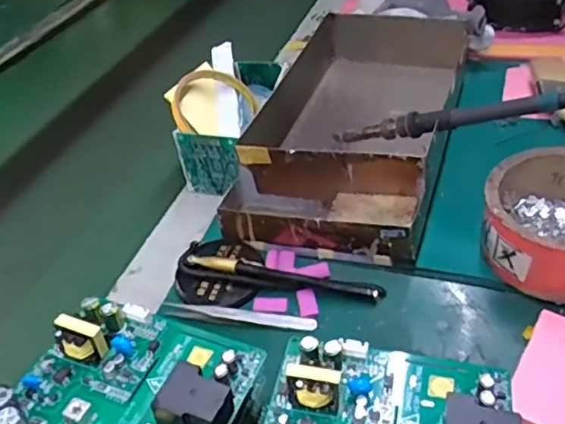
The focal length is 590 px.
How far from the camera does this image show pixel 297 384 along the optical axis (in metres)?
0.270

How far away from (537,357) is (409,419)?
13.9 centimetres

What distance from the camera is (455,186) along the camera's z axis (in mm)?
510

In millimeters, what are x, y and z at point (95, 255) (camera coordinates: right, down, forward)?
(-161, 37, 518)

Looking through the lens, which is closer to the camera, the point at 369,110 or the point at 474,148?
the point at 474,148

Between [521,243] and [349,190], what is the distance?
0.142 metres

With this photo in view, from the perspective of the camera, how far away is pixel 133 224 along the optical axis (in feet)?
1.768

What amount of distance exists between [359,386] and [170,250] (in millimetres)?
265

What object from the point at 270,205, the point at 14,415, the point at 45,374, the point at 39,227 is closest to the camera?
the point at 14,415

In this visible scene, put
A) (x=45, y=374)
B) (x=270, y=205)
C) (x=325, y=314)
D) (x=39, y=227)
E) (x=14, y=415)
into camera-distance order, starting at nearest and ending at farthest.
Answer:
(x=14, y=415) < (x=45, y=374) < (x=325, y=314) < (x=270, y=205) < (x=39, y=227)

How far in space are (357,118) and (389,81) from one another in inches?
2.81

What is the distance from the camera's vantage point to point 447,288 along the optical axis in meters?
0.424

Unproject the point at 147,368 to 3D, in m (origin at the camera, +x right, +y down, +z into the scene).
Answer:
(-0.072, 0.084, 0.318)

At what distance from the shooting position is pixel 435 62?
631mm

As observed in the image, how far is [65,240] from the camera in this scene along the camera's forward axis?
54.5 centimetres

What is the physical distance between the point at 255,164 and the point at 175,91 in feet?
0.363

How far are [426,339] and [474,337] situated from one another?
32mm

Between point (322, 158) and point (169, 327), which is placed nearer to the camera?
point (169, 327)

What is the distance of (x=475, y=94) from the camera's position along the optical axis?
23.78 inches

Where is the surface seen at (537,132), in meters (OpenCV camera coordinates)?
(0.247, -0.077, 0.553)

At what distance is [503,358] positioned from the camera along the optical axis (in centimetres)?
37.7

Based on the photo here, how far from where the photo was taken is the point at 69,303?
482 mm

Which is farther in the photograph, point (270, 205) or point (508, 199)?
point (270, 205)
